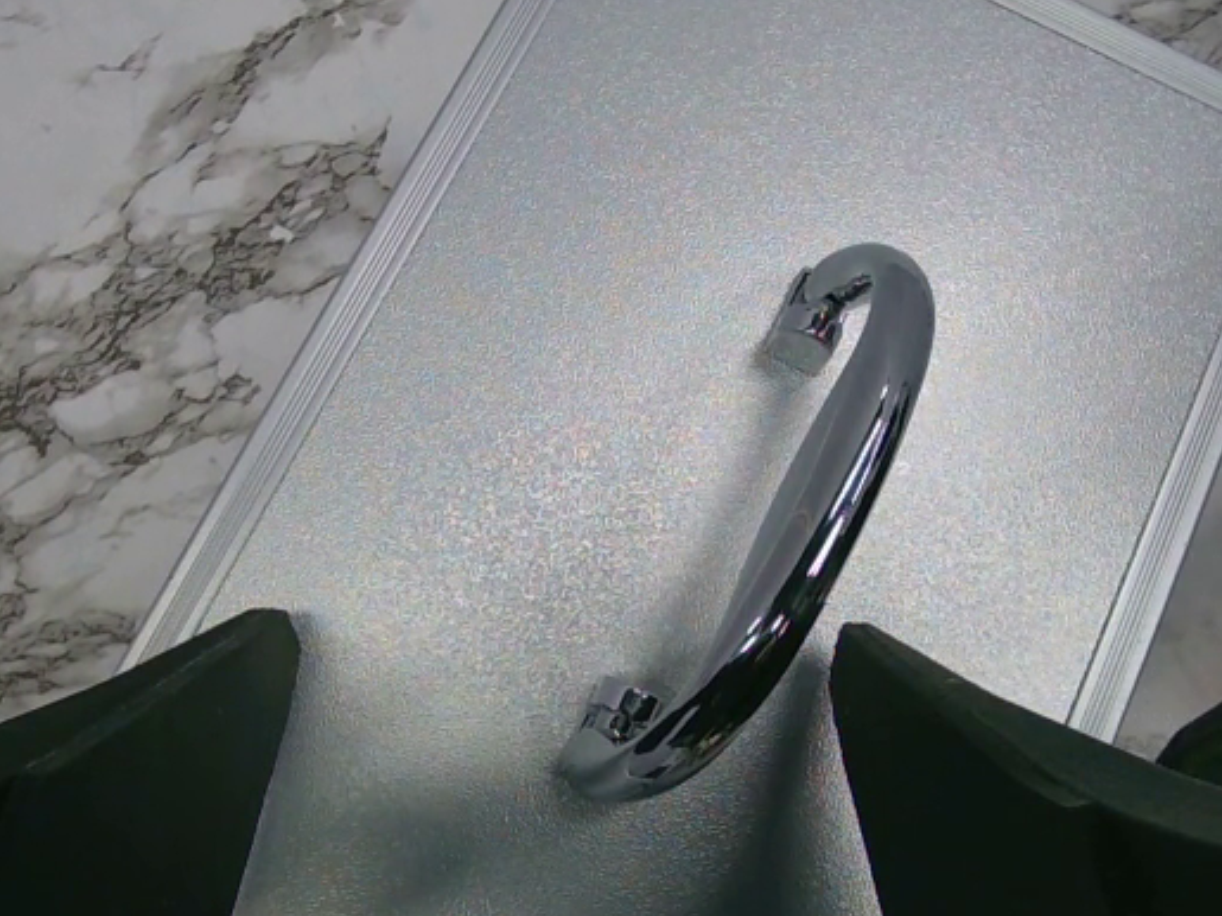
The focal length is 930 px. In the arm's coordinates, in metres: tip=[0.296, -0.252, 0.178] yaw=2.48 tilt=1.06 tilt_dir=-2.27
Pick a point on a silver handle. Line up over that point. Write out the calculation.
Silver handle: at (637, 746)
Where the gripper would land: (551, 649)
Error right in the image ≈ 0.011 m
Error up in the image ≈ -0.014 m
Image right, in the arm's axes = (cos(yaw), sin(yaw)) = (cos(2.48), sin(2.48)) = (-0.789, 0.614)
Image up, in the arm's axes = (-sin(yaw), cos(yaw)) = (-0.614, -0.789)
Move = error right × image right + error up × image up = 0.011 × (-0.789, 0.614) + (-0.014) × (-0.614, -0.789) = (0.000, 0.018) m
New position = tip + move = (0.296, -0.252) + (0.000, 0.018) = (0.296, -0.234) m
Length of the move = √(0.000² + 0.018²) = 0.018 m
Already lined up (within 0.02 m)? 0.018 < 0.02, so yes
